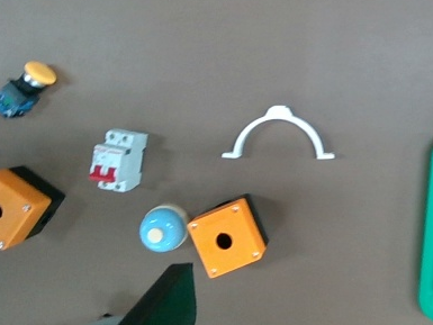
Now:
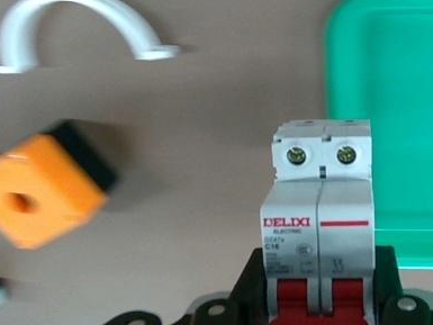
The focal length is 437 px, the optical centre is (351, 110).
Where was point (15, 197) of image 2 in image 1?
[221, 236]
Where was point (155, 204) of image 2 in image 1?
[287, 263]
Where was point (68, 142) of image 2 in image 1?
[250, 206]
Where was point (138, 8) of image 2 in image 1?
[318, 129]
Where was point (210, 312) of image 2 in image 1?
on the gripper
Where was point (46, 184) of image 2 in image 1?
[246, 229]
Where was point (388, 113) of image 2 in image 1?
out of view
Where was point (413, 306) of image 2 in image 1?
on the gripper
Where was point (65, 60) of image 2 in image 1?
[262, 155]
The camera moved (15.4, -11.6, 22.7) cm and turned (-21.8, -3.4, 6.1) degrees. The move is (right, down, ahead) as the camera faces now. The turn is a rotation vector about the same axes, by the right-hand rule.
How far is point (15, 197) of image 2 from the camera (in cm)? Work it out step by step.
Same point in image 1: (221, 236)
Lens distortion: too large to triangulate
Estimated depth ~ 36.5 cm
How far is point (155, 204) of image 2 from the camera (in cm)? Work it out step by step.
Same point in image 1: (287, 263)
Lens distortion: small
With the camera's turn undone = (287, 263) rotated by (21.8, 3.4, -6.1) degrees = (323, 95)
Shift in x = 323 - 155 = 168 px
Pixels from centre = 323 - 351 = -28 px
Depth = (focal length * move right - pixels from centre * move ahead) / shift = (437 * 15.4 - (-28) * 22.7) / 168 = (6729.8 - (-635.6)) / 168 = 7365.4 / 168 = 43.8 cm
